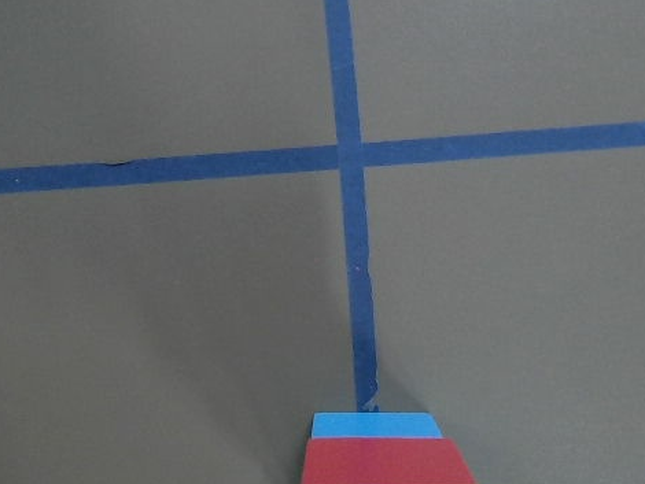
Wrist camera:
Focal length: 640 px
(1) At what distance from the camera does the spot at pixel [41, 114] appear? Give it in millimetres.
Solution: Its depth is about 268 millimetres.
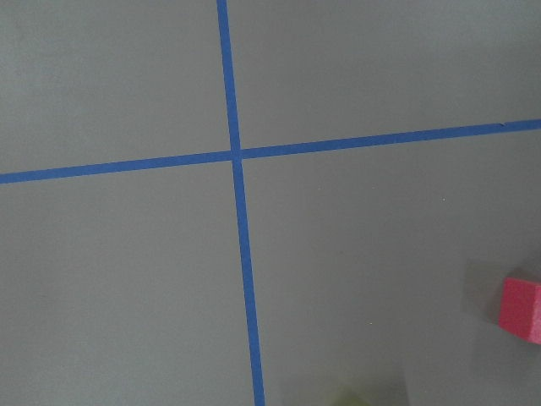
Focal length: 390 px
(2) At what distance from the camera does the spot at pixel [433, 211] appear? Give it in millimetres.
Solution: Its depth is about 389 millimetres.
